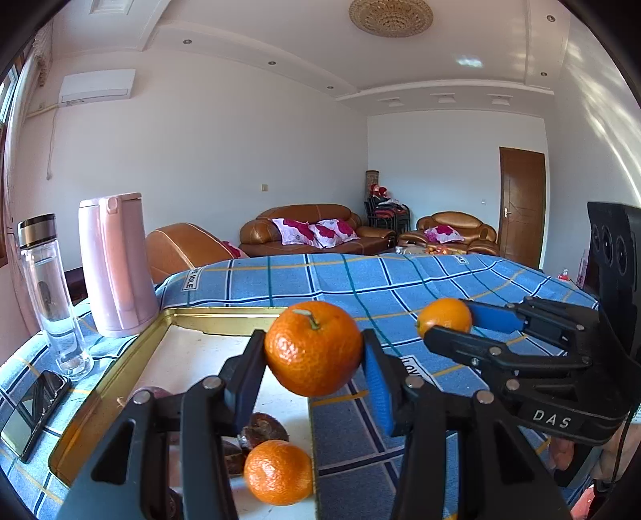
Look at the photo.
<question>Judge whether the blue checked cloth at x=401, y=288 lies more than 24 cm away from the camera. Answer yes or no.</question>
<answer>yes</answer>
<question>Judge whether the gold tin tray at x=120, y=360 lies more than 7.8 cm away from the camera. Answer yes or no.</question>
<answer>yes</answer>
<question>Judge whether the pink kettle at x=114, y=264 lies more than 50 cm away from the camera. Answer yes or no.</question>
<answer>no</answer>
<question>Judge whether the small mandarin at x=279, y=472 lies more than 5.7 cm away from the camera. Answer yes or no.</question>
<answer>yes</answer>
